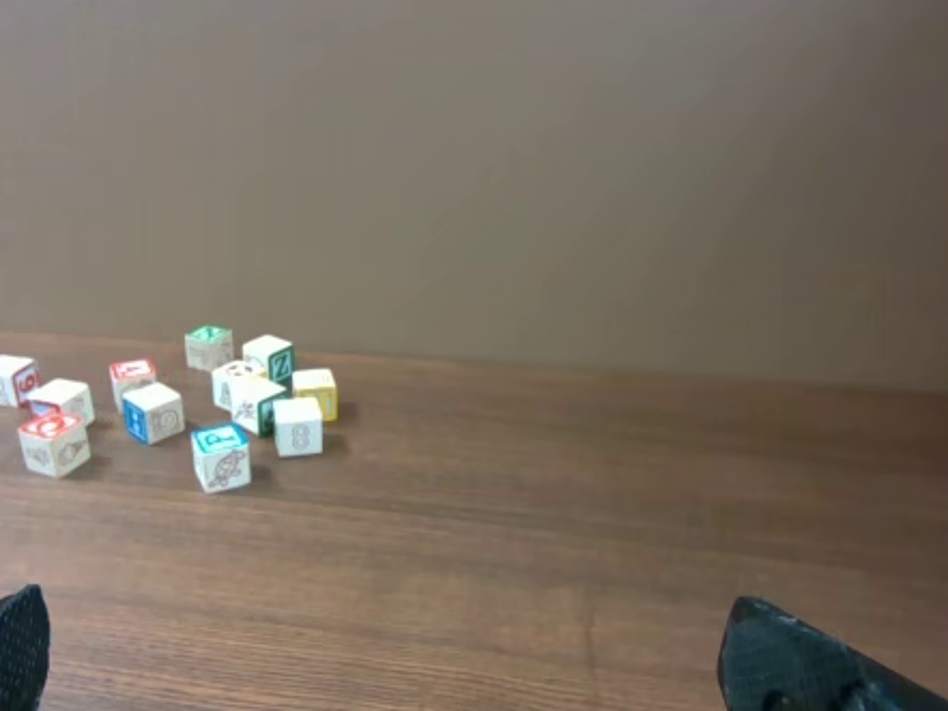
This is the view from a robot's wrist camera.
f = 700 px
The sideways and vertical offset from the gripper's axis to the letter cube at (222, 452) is 4in to the left and 6in down.
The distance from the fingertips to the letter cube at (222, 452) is 14in.
